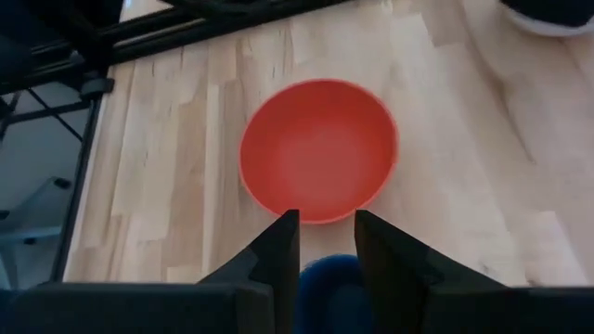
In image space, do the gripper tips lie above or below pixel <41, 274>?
above
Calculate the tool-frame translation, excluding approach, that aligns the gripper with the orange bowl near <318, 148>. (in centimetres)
right 1.2 cm; down 4.3 cm
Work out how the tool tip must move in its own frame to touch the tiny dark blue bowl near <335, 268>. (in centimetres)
right 1.6 cm; down 8.7 cm; forward 8.2 cm
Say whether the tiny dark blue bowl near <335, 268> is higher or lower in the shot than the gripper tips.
lower
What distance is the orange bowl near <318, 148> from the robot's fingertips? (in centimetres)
23.7 cm
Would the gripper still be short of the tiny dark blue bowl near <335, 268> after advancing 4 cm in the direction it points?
yes
